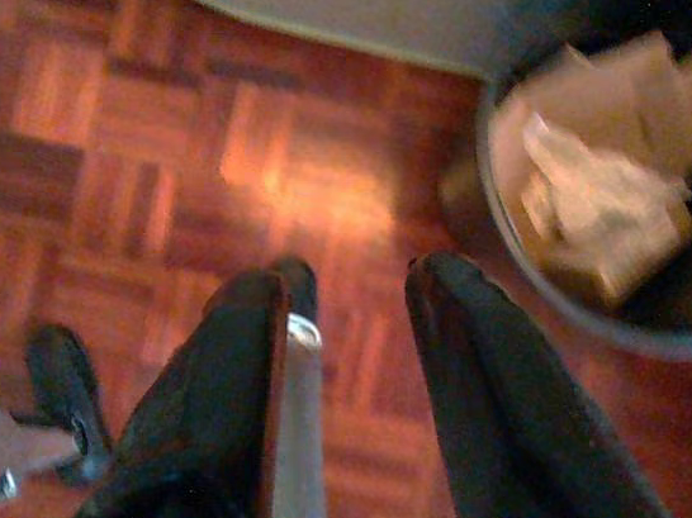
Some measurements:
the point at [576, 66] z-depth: 20 in
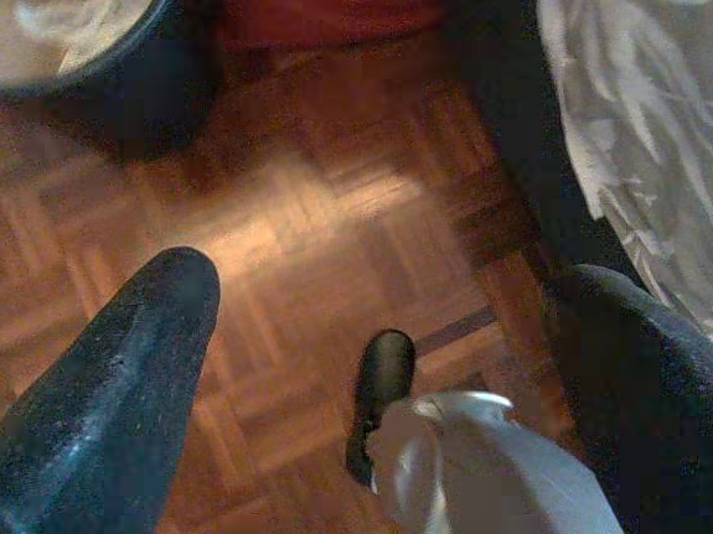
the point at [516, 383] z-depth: 27 in
